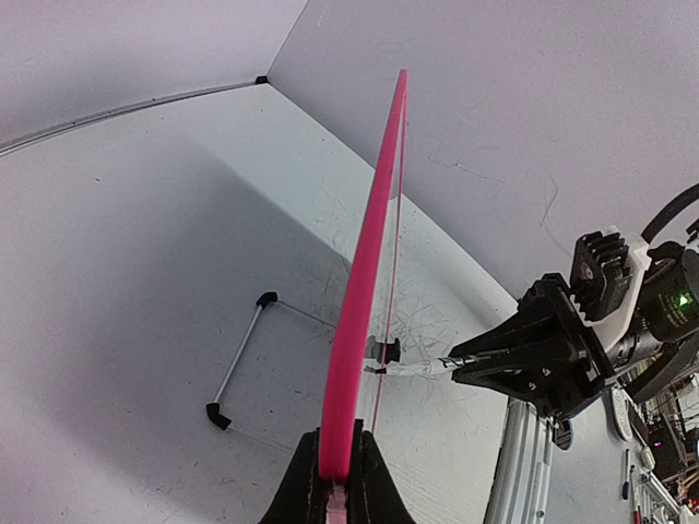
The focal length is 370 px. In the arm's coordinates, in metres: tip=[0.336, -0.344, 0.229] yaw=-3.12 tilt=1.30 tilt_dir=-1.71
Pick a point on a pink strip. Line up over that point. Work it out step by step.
Pink strip: pixel (353, 326)
Going straight down, the gripper lands at: (194, 506)
Gap right in the picture ≈ -0.019 m (measured in the arm's xy plane; from this camera angle, the point appears right of the landing spot)
Gap up in the picture ≈ 0.010 m
Picture right, in the arm's axes = (cos(yaw), sin(yaw)) = (cos(-3.12), sin(-3.12)) = (-1.000, -0.022)
Picture up, in the arm's axes = (-sin(yaw), cos(yaw)) = (0.022, -1.000)
Move = gap right * picture right + gap up * picture up = -0.019 * (-1.000, -0.022) + 0.010 * (0.022, -1.000) = (0.019, -0.010) m
Goal = tip + move = (0.336, -0.344) + (0.019, -0.010) = (0.355, -0.354) m
Distance to move = sqrt(0.019^2 + (-0.010)^2) = 0.021 m
Lined up before moving (within 0.02 m)? 0.021 >= 0.02, so no
